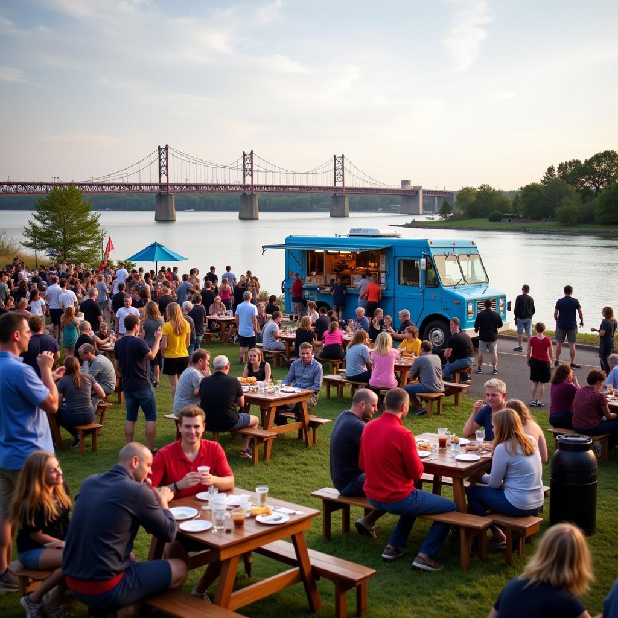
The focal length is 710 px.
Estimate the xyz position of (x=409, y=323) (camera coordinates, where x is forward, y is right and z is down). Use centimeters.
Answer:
(1392, 197, 28)

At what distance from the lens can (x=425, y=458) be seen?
6473 mm

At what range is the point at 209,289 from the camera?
1848cm

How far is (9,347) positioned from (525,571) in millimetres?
3826

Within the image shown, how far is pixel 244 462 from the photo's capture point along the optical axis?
8555 mm

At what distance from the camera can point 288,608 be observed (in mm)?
5121

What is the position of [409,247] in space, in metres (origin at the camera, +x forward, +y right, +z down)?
(16.94, 2.40, -1.48)

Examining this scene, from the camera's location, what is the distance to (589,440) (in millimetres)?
6406

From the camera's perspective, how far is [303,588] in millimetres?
5484

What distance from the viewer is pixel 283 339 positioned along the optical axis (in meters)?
14.8

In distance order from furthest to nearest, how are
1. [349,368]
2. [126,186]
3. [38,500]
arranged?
[126,186]
[349,368]
[38,500]

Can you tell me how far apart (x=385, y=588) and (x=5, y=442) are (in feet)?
10.0

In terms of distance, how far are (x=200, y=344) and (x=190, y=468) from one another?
10550 mm

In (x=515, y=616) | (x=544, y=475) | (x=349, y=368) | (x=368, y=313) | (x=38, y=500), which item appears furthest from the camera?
(x=368, y=313)

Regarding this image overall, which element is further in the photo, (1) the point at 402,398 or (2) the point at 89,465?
(2) the point at 89,465

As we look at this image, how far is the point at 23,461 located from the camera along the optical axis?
524 cm

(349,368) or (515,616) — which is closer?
(515,616)

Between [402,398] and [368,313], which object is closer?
[402,398]

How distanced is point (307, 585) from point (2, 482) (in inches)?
94.1

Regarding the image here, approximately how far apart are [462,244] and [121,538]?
46.7ft

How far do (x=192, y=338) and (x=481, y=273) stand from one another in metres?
7.57

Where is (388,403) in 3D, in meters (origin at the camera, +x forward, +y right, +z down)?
(5.80, 0.65, 0.77)

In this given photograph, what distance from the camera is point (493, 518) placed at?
5820mm
